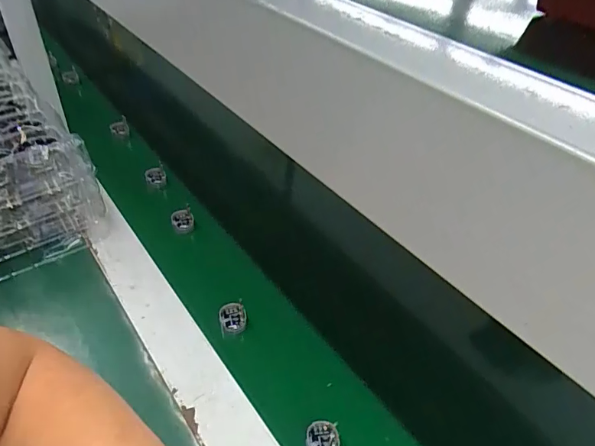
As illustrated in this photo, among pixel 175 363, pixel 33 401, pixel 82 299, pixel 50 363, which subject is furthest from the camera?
pixel 82 299

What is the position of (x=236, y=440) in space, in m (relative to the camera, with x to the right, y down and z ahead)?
(-0.047, 0.168, 0.341)

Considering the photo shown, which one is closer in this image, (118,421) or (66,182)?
(118,421)

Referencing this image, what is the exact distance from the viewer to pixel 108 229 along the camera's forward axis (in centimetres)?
49.7

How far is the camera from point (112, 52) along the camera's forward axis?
1717mm

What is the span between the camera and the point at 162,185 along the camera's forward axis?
0.608 m

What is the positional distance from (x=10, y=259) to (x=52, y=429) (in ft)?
0.783

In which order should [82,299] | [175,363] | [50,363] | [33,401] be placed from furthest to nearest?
[82,299], [175,363], [50,363], [33,401]

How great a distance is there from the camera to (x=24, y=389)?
0.911ft

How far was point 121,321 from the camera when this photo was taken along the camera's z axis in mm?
420

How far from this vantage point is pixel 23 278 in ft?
1.483

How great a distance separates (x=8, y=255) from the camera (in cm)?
43.8

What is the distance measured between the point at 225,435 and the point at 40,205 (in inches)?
12.00

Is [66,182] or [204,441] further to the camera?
[66,182]

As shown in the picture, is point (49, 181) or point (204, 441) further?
point (49, 181)

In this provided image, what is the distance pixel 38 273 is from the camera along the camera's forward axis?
46.0cm

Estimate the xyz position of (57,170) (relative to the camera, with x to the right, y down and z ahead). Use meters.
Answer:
(-0.242, -0.053, 0.445)

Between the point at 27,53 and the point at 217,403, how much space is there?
18.80 inches

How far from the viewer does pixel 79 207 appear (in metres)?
0.469

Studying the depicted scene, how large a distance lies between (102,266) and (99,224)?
52 mm

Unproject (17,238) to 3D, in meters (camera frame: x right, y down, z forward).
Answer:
(-0.281, 0.016, 0.441)

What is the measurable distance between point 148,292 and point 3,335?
14.7cm

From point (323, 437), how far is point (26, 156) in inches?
14.90
